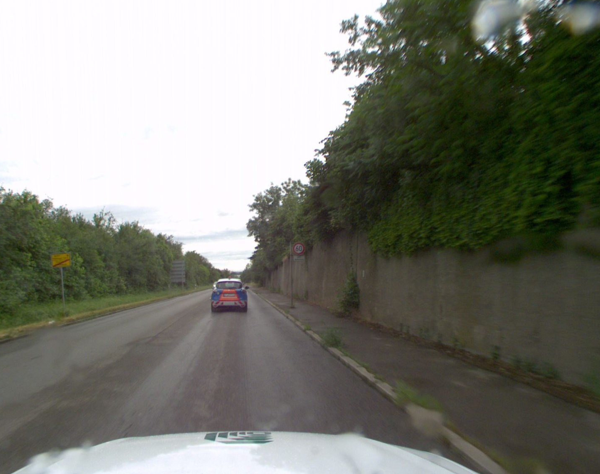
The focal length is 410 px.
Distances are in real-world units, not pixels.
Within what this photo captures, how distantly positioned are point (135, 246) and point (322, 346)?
35.9 metres

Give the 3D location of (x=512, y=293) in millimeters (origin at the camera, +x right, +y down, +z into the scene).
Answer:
(3161, 904, 6851)

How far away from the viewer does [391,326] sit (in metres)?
11.3

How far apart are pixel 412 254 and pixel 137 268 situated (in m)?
36.5

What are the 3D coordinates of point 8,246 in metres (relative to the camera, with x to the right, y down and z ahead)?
(-12.69, 0.35, 15.88)

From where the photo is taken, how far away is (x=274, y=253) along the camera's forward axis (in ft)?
143

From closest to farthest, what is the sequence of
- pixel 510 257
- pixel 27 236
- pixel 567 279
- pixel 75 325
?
pixel 567 279
pixel 510 257
pixel 75 325
pixel 27 236

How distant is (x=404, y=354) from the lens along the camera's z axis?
7.68 m

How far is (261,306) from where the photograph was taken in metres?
21.2

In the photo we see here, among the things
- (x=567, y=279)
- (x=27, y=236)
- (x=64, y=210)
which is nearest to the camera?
(x=567, y=279)

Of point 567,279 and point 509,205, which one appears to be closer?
point 567,279

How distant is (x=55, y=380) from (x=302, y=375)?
388cm

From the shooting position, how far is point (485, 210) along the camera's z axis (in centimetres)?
713

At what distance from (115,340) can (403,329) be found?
7431 mm

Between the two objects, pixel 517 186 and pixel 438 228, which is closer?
pixel 517 186

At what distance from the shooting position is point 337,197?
47.9ft

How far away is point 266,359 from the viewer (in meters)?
7.42

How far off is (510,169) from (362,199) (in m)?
6.48

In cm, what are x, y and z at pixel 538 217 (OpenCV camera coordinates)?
(304, -21, 602)

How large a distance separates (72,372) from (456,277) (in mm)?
7261

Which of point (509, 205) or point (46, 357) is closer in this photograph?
point (509, 205)

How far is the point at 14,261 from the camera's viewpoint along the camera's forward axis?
57.9ft

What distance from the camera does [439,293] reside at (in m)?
9.04
